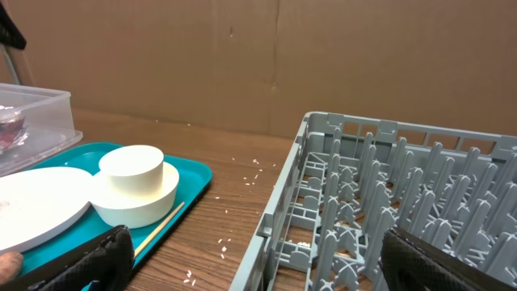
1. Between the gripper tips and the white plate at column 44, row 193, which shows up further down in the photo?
the gripper tips
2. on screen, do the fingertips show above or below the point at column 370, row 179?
below
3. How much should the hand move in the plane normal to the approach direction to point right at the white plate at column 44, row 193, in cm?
32.4 left / 16.0 down
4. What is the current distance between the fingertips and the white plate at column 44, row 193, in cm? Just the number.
44.1
